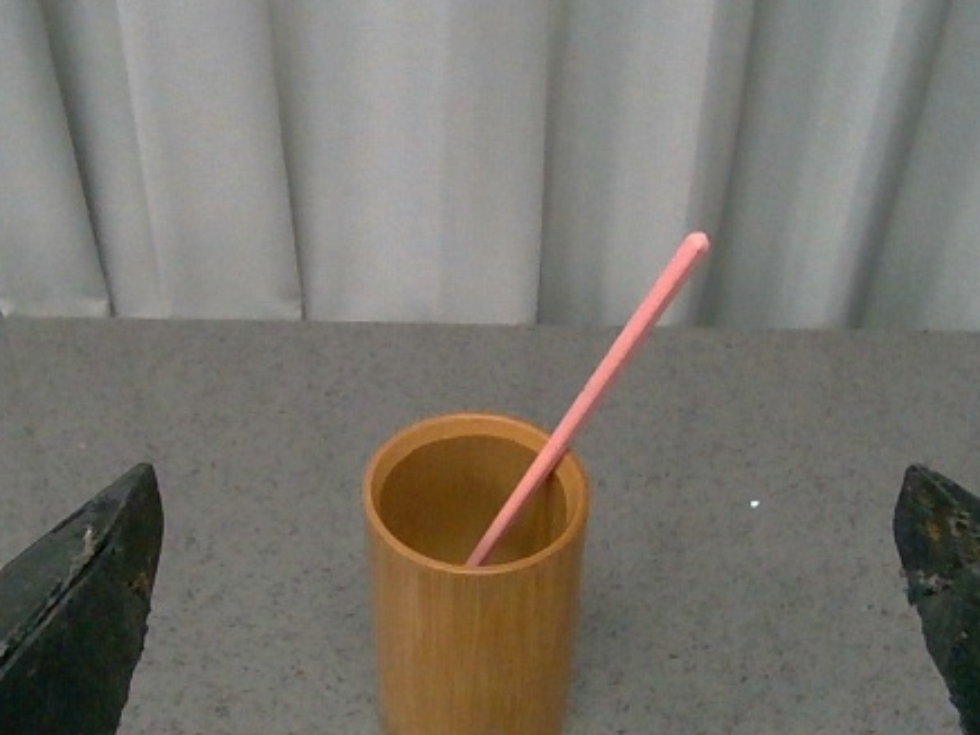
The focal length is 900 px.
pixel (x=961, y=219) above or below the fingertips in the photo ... Above.
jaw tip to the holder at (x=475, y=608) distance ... 0.214m.
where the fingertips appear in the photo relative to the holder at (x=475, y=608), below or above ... Above.
